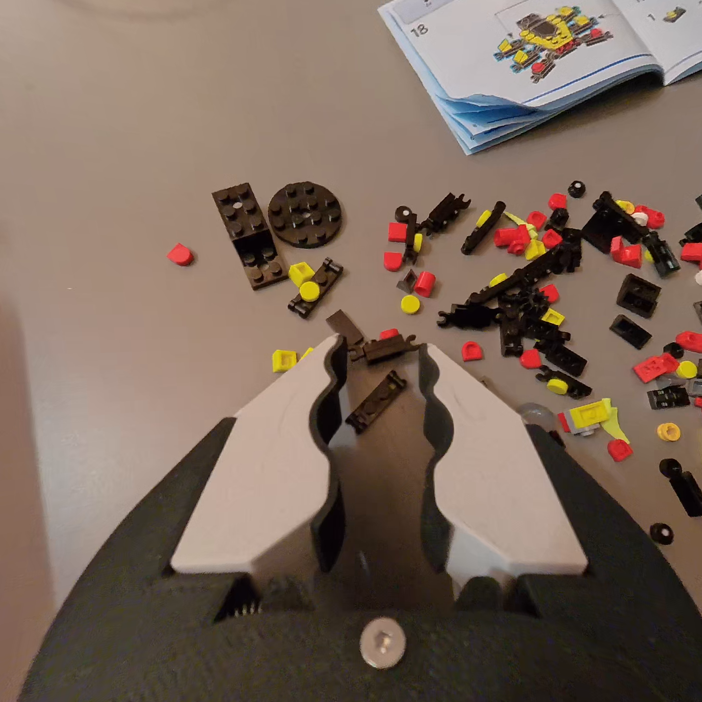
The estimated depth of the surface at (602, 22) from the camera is 8 in.
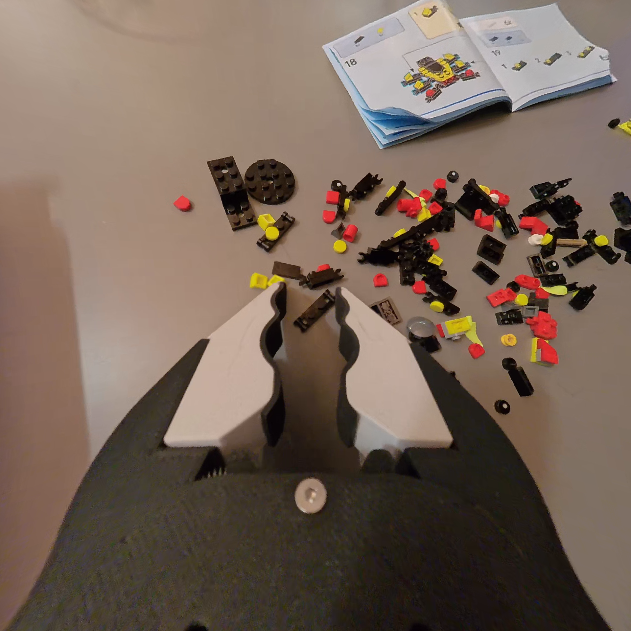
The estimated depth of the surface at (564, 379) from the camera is 7 in.
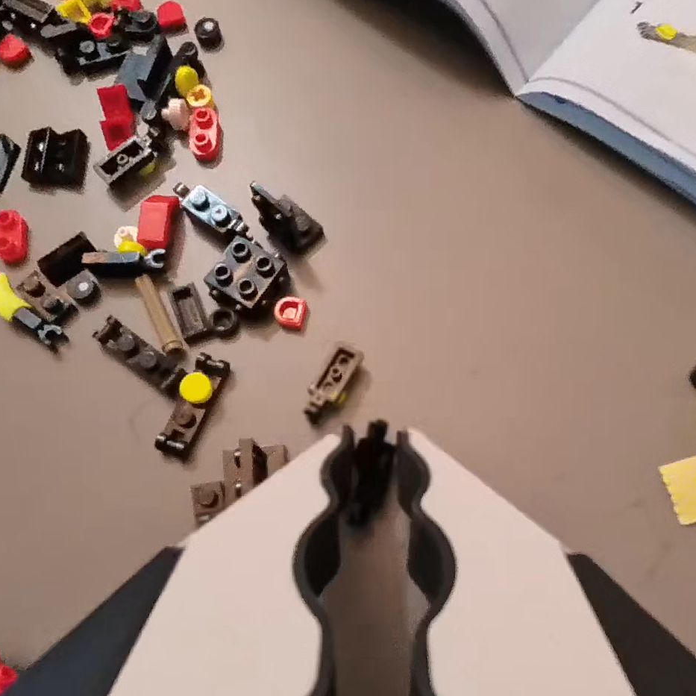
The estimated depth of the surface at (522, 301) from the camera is 7 in.
